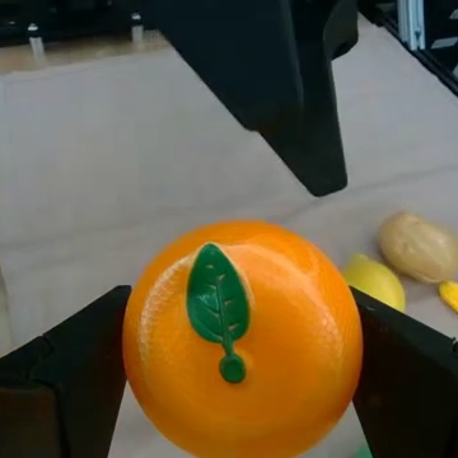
Say how far the tool tip is from the orange @ (242, 336).
~3.9 centimetres
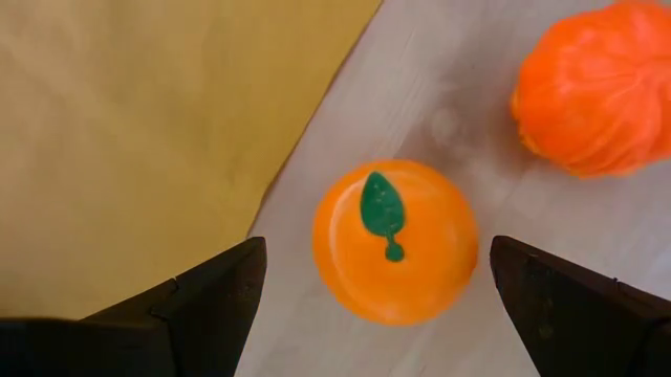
Say how far the tool tip is from the ribbed orange @ (598, 84).
~7.9 centimetres
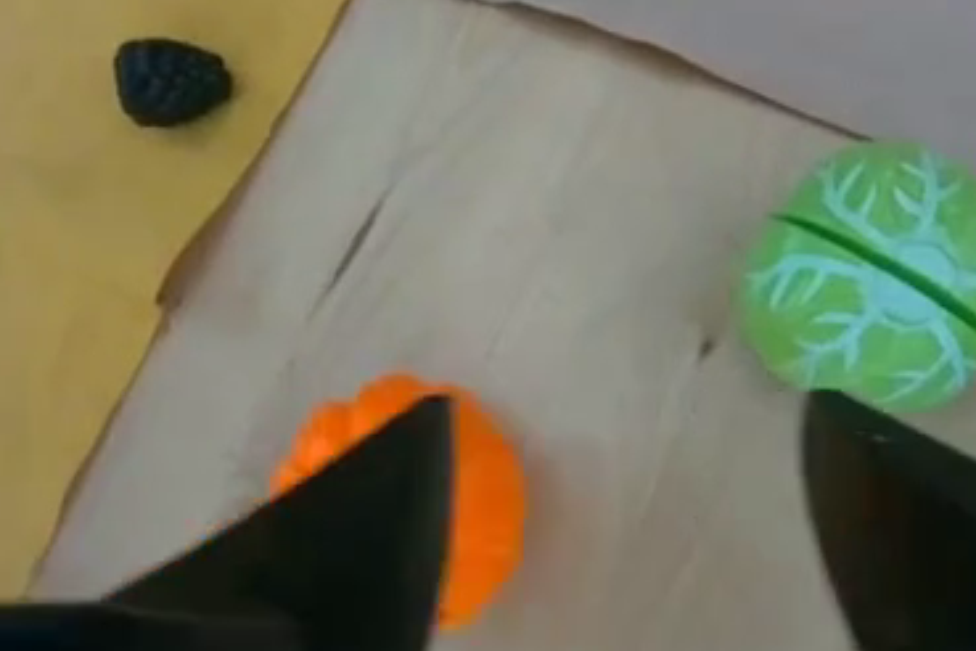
Say how far the tool tip is from the green cabbage @ (887, 281).
~6.8 centimetres
